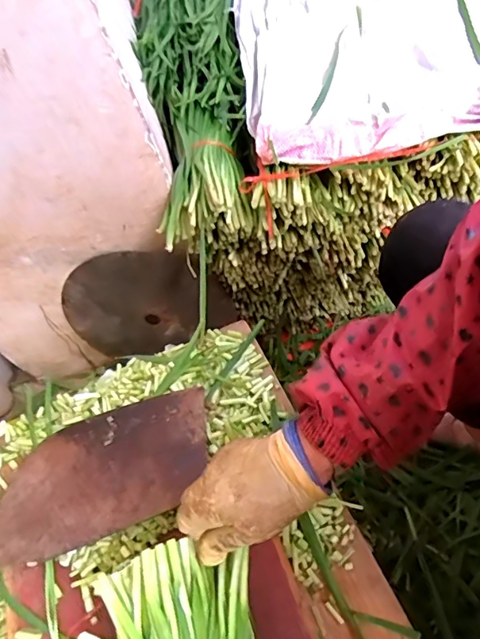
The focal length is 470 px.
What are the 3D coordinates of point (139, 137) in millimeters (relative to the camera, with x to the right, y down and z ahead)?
(-119, -219, 621)

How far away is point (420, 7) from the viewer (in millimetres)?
656

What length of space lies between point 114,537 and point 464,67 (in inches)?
27.87

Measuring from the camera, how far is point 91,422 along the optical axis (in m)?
0.53

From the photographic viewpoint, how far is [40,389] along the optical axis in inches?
35.76

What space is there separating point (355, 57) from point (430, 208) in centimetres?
31.4

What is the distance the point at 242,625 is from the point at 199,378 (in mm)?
269

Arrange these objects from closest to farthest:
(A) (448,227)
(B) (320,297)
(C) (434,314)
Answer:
(C) (434,314)
(A) (448,227)
(B) (320,297)

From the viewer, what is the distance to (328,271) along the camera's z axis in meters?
0.67

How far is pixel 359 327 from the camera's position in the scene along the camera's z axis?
368 millimetres

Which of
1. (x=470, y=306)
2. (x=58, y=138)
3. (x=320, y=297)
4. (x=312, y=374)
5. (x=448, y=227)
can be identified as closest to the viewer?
(x=470, y=306)

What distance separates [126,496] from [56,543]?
0.08 m

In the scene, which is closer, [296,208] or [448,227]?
[448,227]

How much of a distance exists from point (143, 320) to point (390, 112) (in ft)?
1.55

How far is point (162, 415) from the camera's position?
51.2 cm

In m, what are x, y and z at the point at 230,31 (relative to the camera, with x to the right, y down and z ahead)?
(-0.008, -0.386, 0.686)

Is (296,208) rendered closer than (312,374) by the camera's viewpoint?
No

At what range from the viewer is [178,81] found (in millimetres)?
702

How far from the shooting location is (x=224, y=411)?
0.52 metres

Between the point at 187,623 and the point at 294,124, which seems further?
the point at 294,124

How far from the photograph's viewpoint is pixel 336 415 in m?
0.32

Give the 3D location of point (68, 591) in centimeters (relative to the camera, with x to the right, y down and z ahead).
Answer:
(-15.7, 25.3, 43.7)

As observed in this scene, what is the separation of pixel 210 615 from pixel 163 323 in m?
0.52
